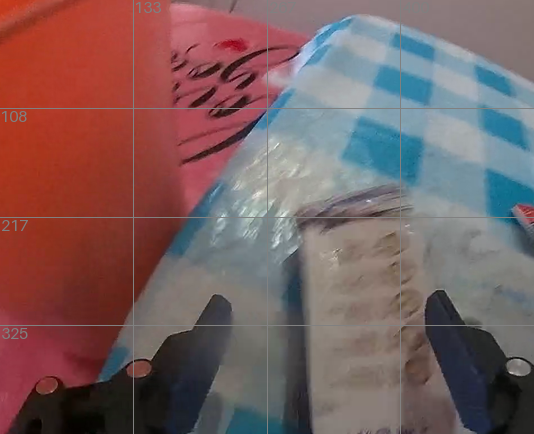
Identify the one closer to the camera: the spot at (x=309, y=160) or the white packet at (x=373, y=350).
The white packet at (x=373, y=350)
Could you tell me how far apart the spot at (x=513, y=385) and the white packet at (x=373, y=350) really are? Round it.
6 cm
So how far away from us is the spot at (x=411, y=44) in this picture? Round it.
37 cm
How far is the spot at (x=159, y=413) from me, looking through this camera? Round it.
7 cm
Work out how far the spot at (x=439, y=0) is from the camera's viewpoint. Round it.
103 cm
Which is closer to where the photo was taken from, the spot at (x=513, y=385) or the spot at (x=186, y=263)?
The spot at (x=513, y=385)
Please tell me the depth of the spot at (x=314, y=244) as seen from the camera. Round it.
14 cm
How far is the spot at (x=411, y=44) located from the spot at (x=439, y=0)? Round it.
103 cm
